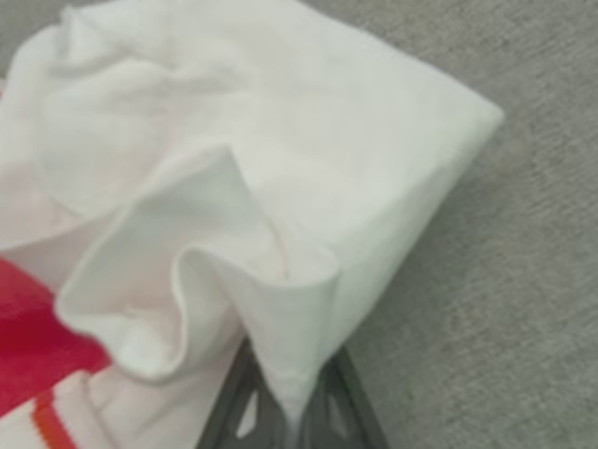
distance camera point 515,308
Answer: 0.119 m
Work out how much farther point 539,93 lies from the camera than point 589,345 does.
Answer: 0.028 m
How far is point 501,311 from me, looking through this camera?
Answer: 0.119 m
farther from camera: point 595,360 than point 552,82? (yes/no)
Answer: no
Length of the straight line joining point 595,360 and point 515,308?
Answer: 0.015 m
